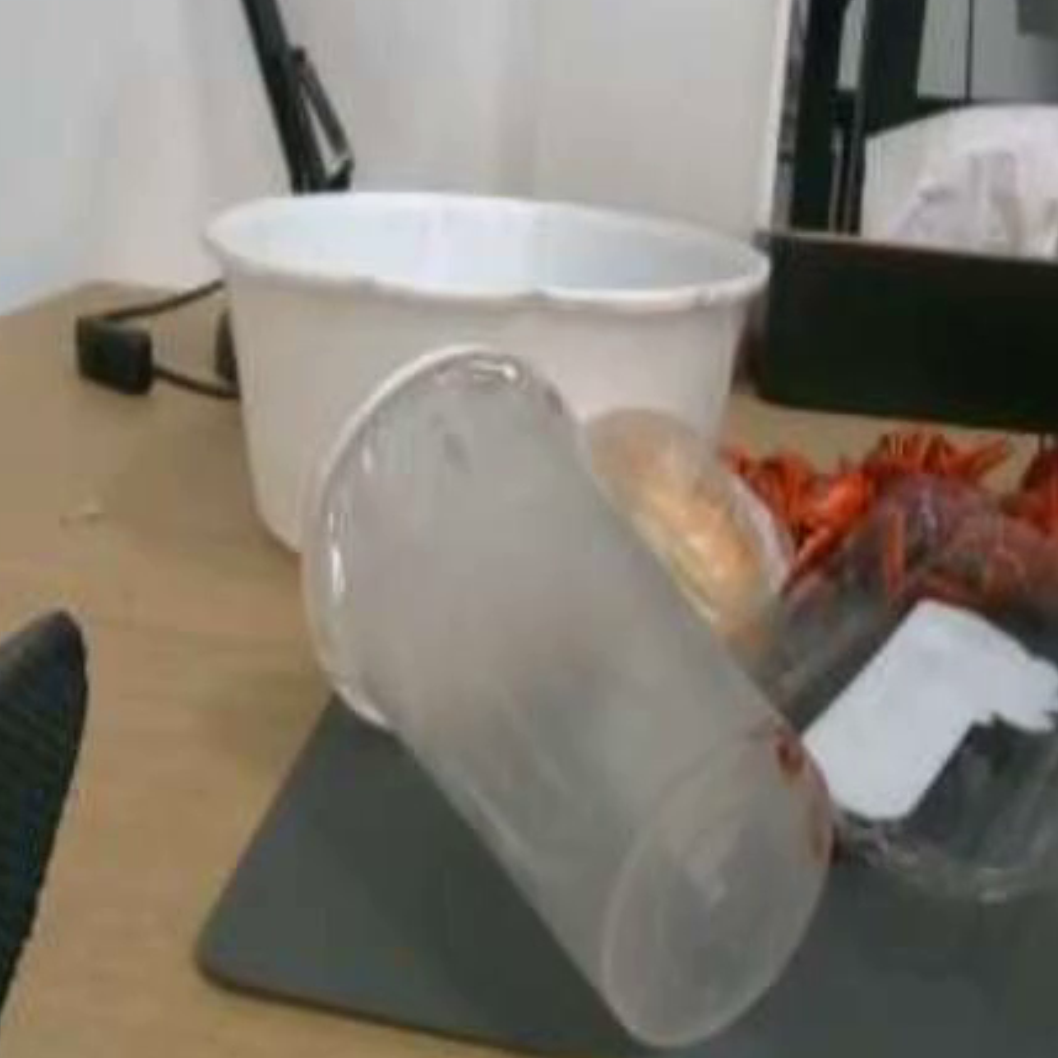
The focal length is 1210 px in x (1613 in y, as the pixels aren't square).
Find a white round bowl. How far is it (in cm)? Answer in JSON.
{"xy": [600, 324], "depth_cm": 38.9}
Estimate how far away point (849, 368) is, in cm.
70.2
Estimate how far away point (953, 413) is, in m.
0.699
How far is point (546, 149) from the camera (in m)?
0.780
